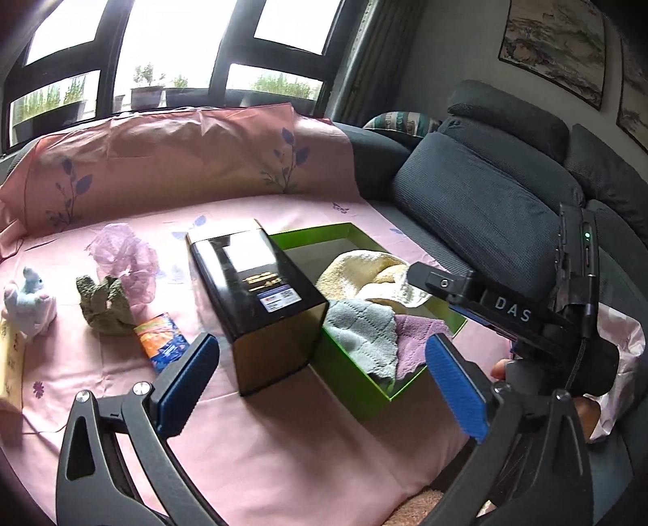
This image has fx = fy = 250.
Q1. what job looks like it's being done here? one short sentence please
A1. it looks like small cloths are being sorted or packed into a box.

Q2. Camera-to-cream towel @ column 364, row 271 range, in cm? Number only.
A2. 39.3

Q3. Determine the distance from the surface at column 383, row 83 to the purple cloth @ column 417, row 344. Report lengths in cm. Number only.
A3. 140.8

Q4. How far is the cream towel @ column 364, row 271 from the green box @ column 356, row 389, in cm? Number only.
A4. 20.5

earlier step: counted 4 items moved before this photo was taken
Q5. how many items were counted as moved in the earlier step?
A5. 4 items

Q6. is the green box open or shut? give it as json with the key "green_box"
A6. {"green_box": "open"}

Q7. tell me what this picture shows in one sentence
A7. a gripper's black and blue jaws are in front of a sofa covered in pink fabric, with a black and gold box, a green box of towels, a small plush toy and other odds and ends on it, and windows behind.

